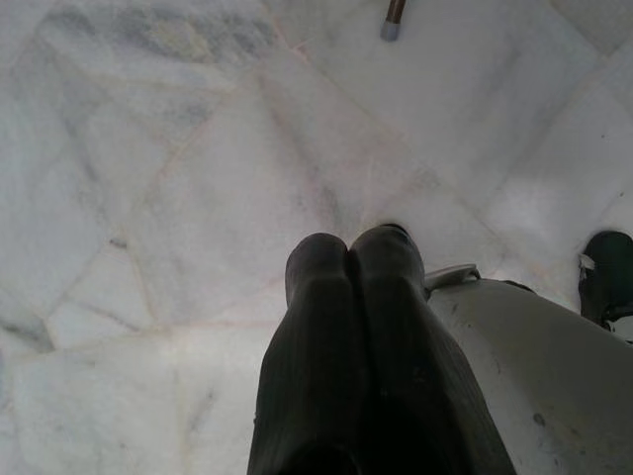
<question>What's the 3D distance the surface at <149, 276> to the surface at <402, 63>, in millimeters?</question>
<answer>around 518 mm</answer>
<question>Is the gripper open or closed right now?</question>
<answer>It looks closed</answer>
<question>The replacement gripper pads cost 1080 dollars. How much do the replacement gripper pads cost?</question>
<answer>1080 dollars</answer>
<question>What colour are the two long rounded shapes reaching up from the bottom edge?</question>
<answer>They are black.</answer>
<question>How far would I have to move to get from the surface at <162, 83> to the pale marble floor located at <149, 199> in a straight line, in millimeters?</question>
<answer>around 184 mm</answer>
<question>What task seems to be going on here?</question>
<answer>Unclear, no obvious task</answer>
